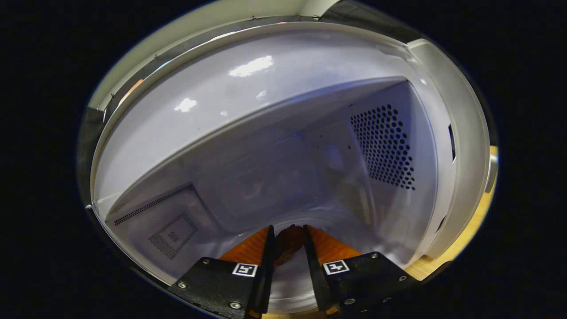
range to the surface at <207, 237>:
23 centimeters.
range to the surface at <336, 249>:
8 centimeters.
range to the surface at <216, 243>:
24 centimeters.
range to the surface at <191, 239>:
19 centimeters.
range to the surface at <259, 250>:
9 centimeters.
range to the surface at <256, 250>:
9 centimeters.
